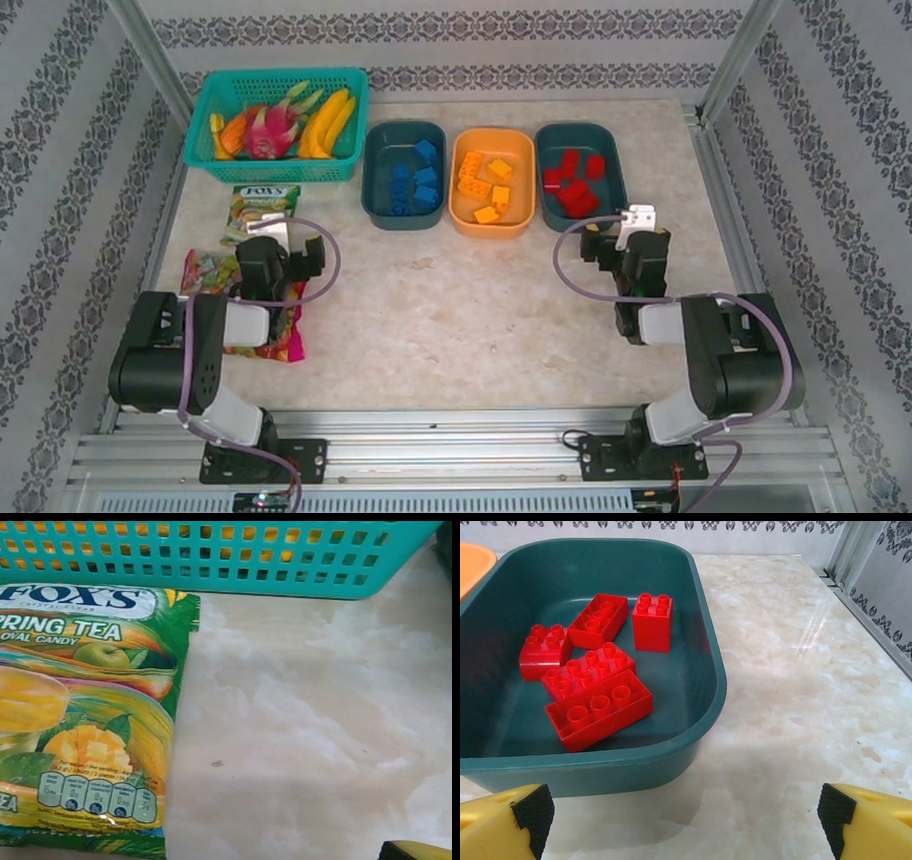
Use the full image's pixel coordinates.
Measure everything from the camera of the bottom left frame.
Prompt: How far off is the candy packet at <41, 719> from the fingertips in each gripper direction? Give it in mm. Roughly is fine. Positive means right and up and forward.
Response: -54, 2, 67

